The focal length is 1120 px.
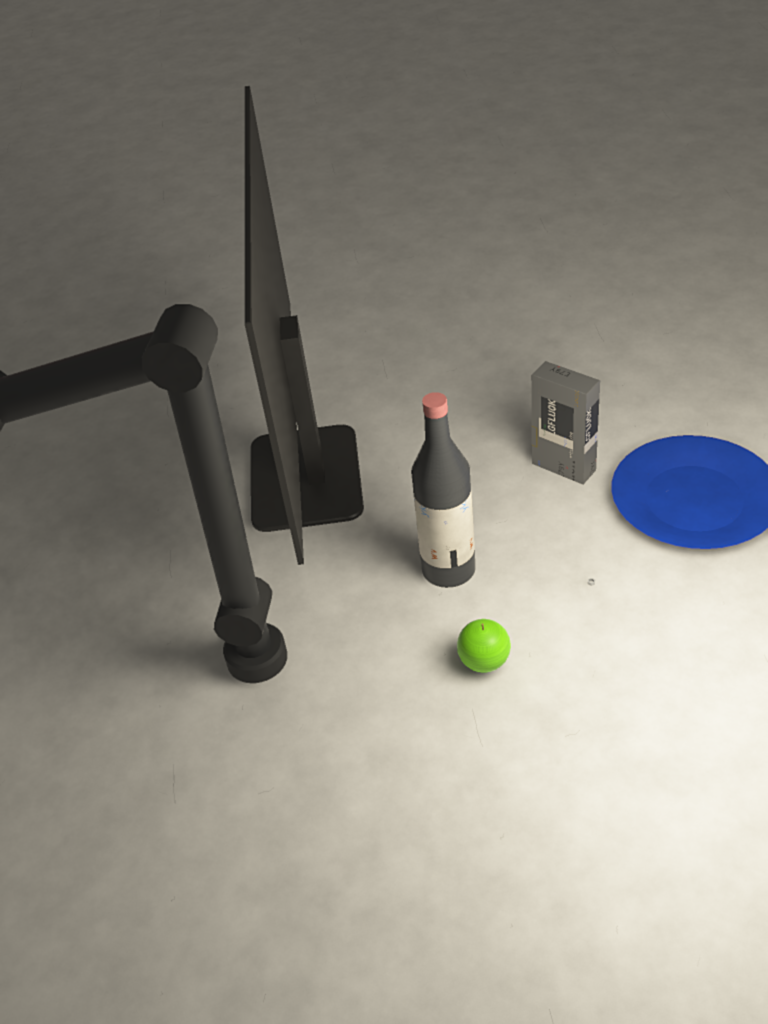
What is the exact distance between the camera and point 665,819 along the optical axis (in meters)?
1.260

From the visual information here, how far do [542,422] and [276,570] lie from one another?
0.443m

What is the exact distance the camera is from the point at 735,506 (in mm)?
1594

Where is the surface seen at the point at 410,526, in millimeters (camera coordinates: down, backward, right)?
(21, -1635, 39)

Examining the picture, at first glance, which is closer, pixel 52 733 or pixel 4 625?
pixel 52 733

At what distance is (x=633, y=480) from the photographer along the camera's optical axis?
1642mm

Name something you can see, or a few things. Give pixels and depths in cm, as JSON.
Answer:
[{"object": "box", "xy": [564, 421], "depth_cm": 160.3}, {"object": "monitor", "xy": [286, 385], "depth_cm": 153.9}]

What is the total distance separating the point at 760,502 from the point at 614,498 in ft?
0.670

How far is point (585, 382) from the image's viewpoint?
61.46 inches

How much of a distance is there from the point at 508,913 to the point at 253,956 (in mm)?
277

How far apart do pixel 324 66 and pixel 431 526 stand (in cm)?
182.8

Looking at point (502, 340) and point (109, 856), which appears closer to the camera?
point (109, 856)

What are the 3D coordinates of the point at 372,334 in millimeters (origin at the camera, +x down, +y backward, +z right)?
(-317, -1992, -21)

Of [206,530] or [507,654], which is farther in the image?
[507,654]

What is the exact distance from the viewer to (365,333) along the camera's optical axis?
1.996m

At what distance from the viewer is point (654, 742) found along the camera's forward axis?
4.375 ft

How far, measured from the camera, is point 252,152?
148.8 cm

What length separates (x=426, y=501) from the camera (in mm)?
1436
